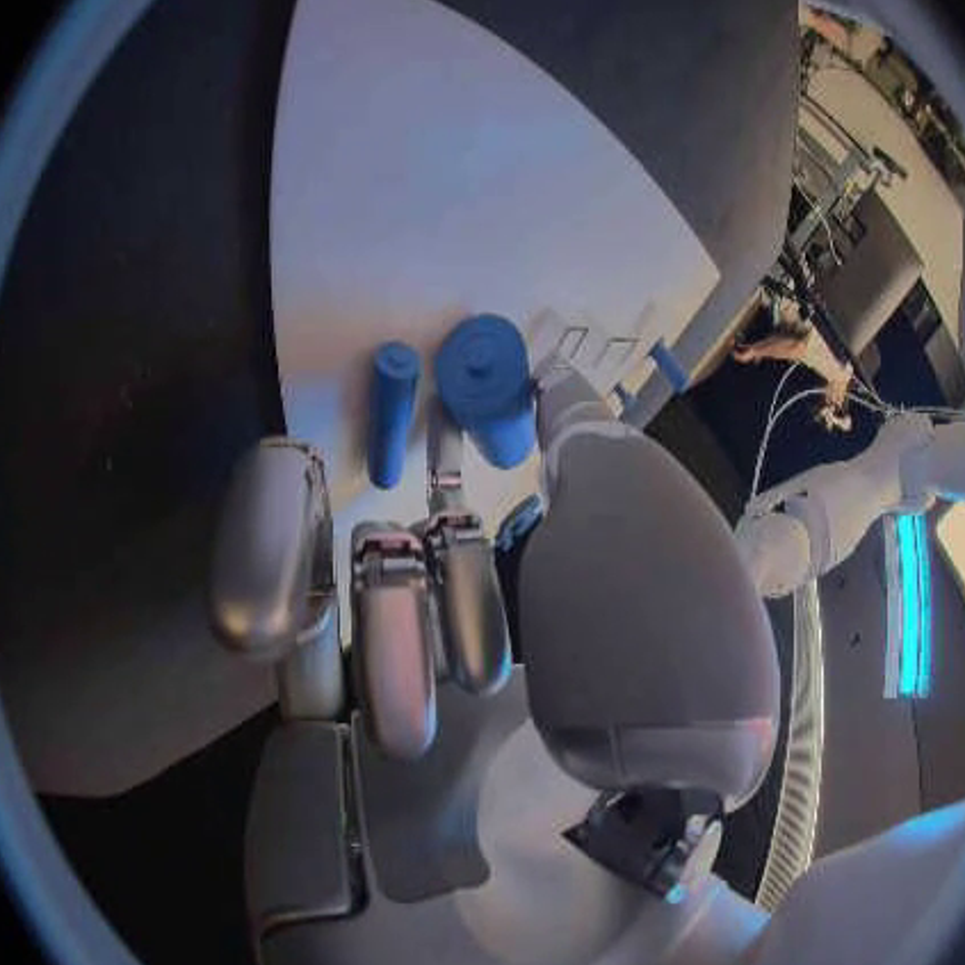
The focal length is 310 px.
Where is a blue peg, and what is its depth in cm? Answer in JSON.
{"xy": [393, 414], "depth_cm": 9.1}
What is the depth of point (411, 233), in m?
0.068
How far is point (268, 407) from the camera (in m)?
0.077
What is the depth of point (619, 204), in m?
0.104
